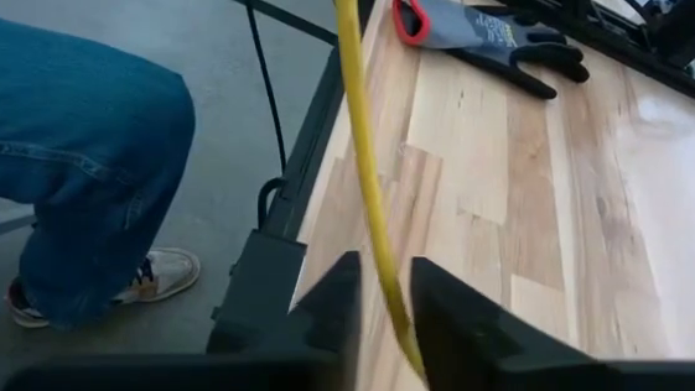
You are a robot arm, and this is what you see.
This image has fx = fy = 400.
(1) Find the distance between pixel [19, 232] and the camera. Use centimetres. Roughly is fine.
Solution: It's roughly 83 centimeters from the lens.
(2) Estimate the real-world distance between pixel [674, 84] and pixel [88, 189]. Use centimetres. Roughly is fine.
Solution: Roughly 67 centimeters.
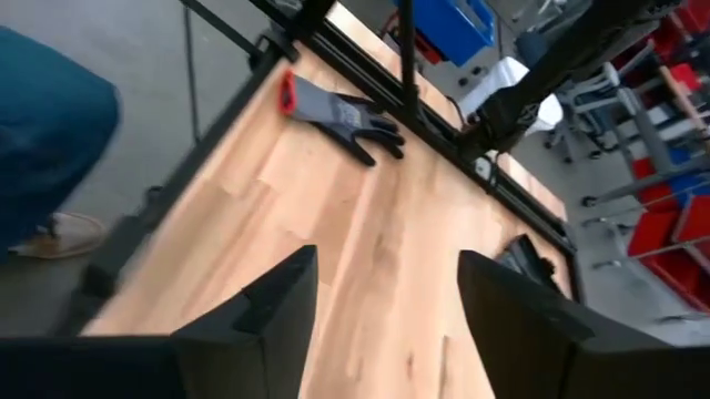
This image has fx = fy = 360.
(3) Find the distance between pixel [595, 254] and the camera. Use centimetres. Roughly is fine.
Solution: It's roughly 298 centimeters from the lens.
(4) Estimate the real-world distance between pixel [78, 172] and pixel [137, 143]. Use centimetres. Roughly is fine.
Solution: Roughly 68 centimeters.
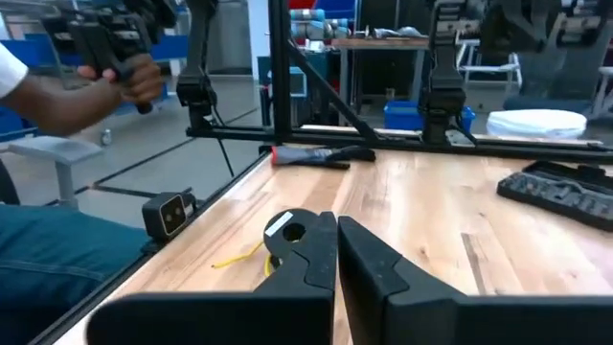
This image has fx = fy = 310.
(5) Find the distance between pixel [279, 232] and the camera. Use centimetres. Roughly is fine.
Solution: It's roughly 34 centimeters from the lens.
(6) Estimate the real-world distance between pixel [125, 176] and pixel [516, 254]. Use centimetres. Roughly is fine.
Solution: Roughly 276 centimeters.
